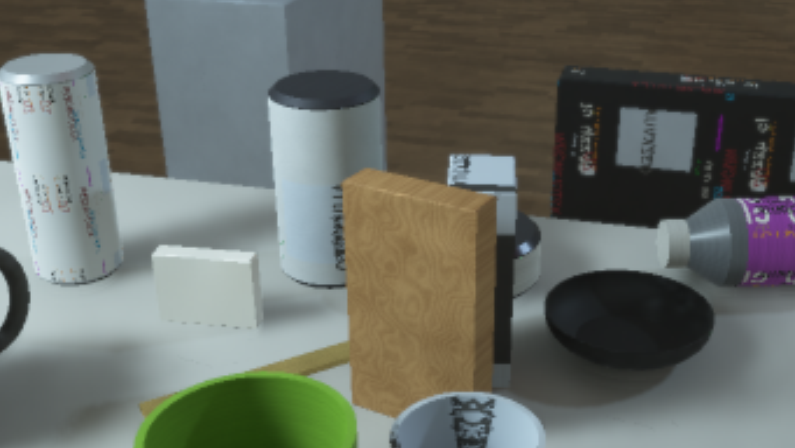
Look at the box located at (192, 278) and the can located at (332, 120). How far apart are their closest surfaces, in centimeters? 4.2cm
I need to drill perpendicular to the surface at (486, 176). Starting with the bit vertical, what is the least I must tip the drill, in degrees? 0 degrees
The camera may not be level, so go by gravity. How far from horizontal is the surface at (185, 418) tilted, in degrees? 89 degrees
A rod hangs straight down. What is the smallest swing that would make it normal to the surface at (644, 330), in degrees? 1 degree
